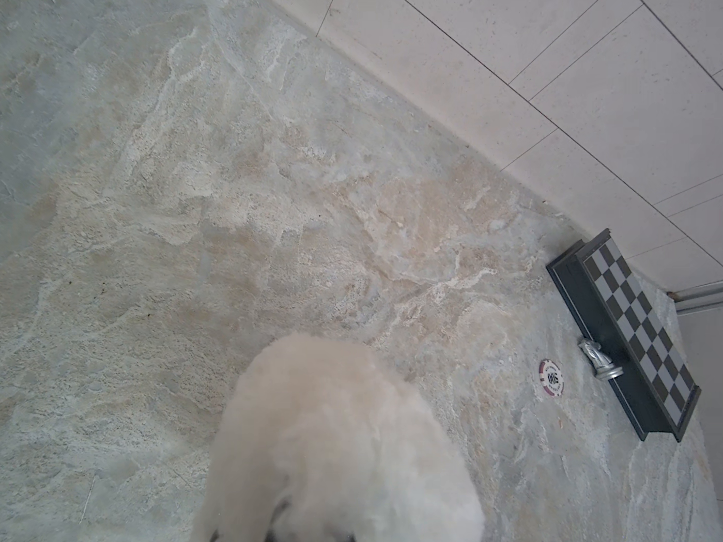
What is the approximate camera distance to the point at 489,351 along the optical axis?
1.348ft

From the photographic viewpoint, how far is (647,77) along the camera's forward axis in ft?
1.527

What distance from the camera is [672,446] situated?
554mm

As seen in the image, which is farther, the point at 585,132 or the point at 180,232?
the point at 585,132

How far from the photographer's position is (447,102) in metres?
0.514

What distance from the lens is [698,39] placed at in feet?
1.420

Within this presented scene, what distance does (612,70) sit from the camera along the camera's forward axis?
0.464 m

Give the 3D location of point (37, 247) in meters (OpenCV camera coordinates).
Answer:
(-0.217, -0.016, 0.202)

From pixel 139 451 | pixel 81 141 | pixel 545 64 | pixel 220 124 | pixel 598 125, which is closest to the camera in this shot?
pixel 139 451

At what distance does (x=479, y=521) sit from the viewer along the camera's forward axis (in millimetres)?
120

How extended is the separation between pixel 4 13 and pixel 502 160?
0.591 m

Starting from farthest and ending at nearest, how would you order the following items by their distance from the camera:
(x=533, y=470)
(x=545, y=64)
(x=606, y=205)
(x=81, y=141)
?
(x=606, y=205), (x=545, y=64), (x=533, y=470), (x=81, y=141)

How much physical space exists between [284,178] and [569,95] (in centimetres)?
38.5

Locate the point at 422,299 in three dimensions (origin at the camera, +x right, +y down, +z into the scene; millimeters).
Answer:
(61, 30, 381)

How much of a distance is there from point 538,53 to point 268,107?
32.5 cm

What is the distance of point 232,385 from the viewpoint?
244mm

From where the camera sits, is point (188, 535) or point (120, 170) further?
point (120, 170)

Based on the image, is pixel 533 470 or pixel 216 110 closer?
pixel 216 110

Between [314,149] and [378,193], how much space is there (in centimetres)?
8.3

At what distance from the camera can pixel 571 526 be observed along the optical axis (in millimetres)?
391

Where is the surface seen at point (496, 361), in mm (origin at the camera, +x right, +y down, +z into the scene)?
(147, 96, 412)

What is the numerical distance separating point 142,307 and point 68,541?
13.5 cm

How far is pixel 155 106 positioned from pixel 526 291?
46.8cm
